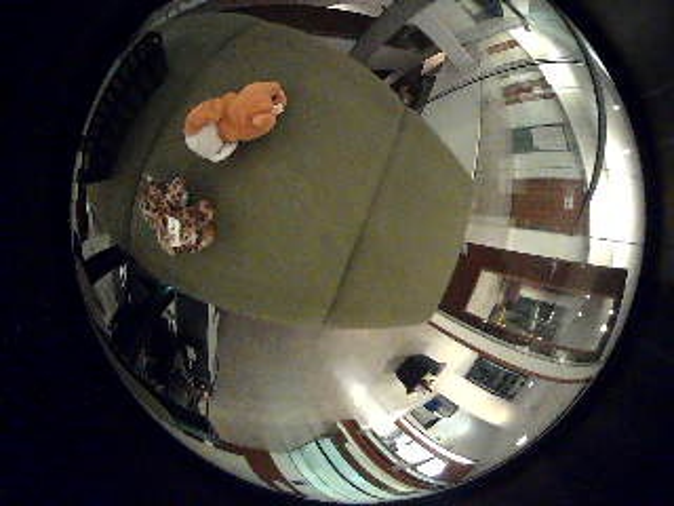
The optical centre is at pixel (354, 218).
Depth of point (445, 184) from the viewer?
Answer: I'd say 554 millimeters.
In this picture, how far from the camera is point (382, 220)?
Answer: It's about 419 millimeters away.
What is the distance between the camera and point (306, 152)?
Answer: Roughly 311 millimeters.
